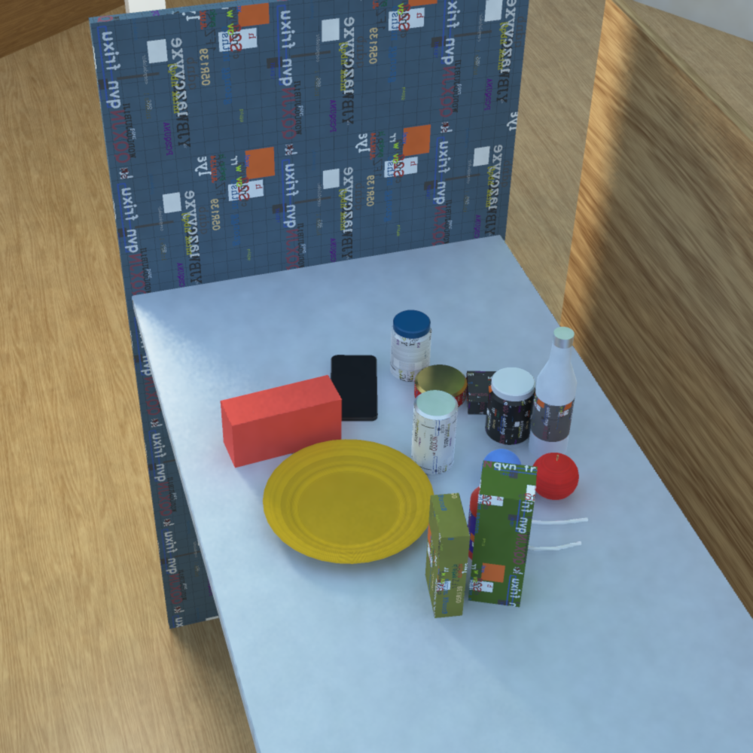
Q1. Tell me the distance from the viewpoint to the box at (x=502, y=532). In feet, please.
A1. 5.7 ft

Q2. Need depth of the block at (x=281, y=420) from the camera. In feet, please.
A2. 6.6 ft

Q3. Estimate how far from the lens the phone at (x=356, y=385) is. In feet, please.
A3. 7.1 ft

